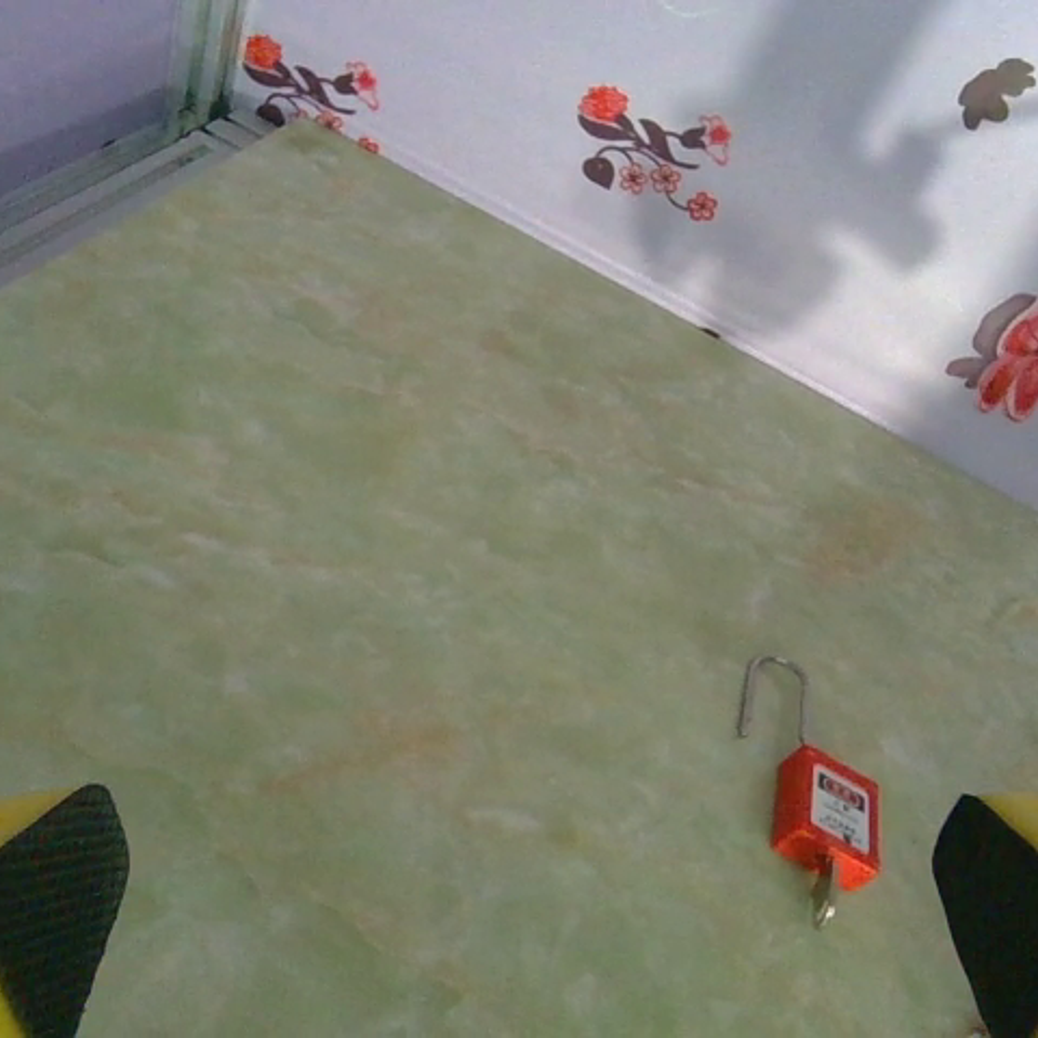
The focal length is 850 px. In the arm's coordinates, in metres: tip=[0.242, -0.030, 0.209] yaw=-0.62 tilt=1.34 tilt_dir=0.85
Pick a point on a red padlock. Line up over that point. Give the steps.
Red padlock: at (822, 801)
Where the gripper would land: below the image
Gap right in the image ≈ 0.207 m
Gap up in the image ≈ 0.127 m
Image right, in the arm's axes = (cos(yaw), sin(yaw)) = (cos(-0.62), sin(-0.62)) = (0.814, -0.581)
Image up, in the arm's axes = (-sin(yaw), cos(yaw)) = (0.581, 0.814)
Move = gap right * image right + gap up * image up = 0.207 * (0.814, -0.581) + 0.127 * (0.581, 0.814) = (0.242, -0.017) m
Target = tip + move = (0.242, -0.030) + (0.242, -0.017) = (0.484, -0.047) m
Length of the move = sqrt(0.242^2 + (-0.017)^2) = 0.243 m
Lined up before the move (within 0.02 m)? 0.243 >= 0.02, so no
